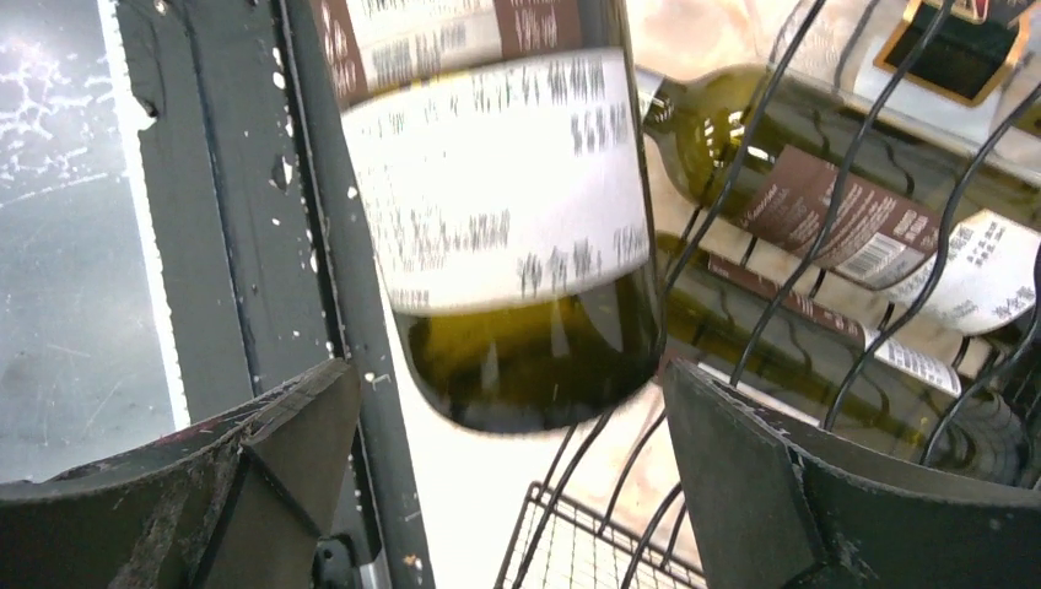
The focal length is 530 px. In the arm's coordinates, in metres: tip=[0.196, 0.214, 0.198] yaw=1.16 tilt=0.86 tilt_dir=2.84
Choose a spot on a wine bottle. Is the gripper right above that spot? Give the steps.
Wine bottle: pixel (496, 150)
Going straight down, the gripper lands at: (506, 371)
Error right in the image ~ 0.005 m
Error up in the image ~ 0.049 m
Image right, in the arm's axes = (cos(yaw), sin(yaw)) = (cos(1.16), sin(1.16)) = (0.399, 0.917)
Image up, in the arm's axes = (-sin(yaw), cos(yaw)) = (-0.917, 0.399)
Move = error right * image right + error up * image up = 0.005 * (0.399, 0.917) + 0.049 * (-0.917, 0.399) = (-0.043, 0.024) m
New position = tip + move = (0.196, 0.214) + (-0.043, 0.024) = (0.153, 0.238) m
Length of the move = sqrt((-0.043)**2 + 0.024**2) = 0.049 m
Lined up (within 0.02 m)? 0.049 >= 0.02, so no
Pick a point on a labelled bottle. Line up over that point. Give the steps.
Labelled bottle: pixel (883, 238)
Going straight down, the gripper lands at: (506, 371)
Error right in the image ~ 0.153 m
Error up in the image ~ 0.046 m
Image right, in the arm's axes = (cos(yaw), sin(yaw)) = (cos(1.16), sin(1.16)) = (0.399, 0.917)
Image up, in the arm's axes = (-sin(yaw), cos(yaw)) = (-0.917, 0.399)
Move = error right * image right + error up * image up = 0.153 * (0.399, 0.917) + 0.046 * (-0.917, 0.399) = (0.019, 0.159) m
New position = tip + move = (0.196, 0.214) + (0.019, 0.159) = (0.215, 0.373) m
Length of the move = sqrt(0.019**2 + 0.159**2) = 0.160 m
Lined up before the move (within 0.02 m)? 0.160 >= 0.02, so no
